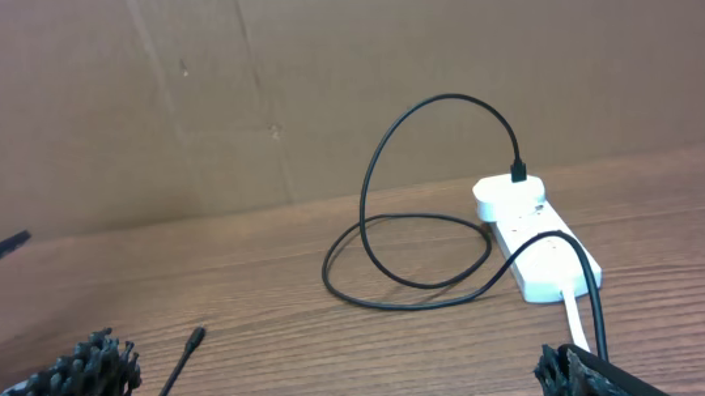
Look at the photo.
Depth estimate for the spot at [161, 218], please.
69.6 cm

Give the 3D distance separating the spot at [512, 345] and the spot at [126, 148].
60.4 cm

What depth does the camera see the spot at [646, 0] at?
51.5 cm

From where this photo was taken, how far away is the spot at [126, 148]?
65.0 cm

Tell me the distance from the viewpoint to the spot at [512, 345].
32.5 cm

